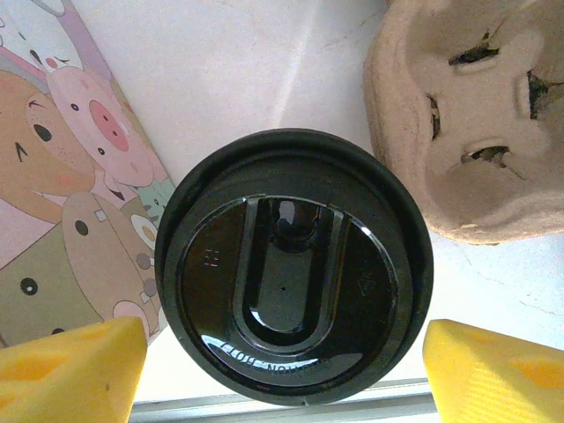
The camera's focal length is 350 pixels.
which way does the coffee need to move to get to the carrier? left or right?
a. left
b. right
b
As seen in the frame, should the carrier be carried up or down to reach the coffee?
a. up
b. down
b
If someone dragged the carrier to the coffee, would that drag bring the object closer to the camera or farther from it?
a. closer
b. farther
a
